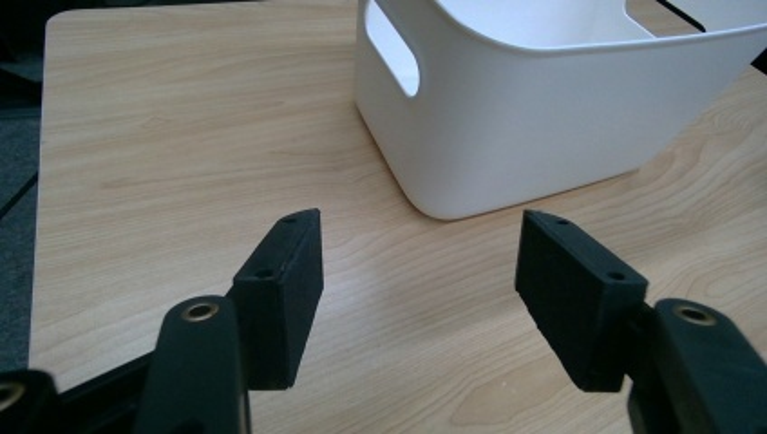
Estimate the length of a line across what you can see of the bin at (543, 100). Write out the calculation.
Physical size ≈ 25.8 cm
Opposite edges: (359, 110), (702, 110)
Apparent size = 702 − 359 = 343 px
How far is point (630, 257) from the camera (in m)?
0.302
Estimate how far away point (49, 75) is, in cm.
32.1
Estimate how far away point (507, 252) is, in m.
0.288
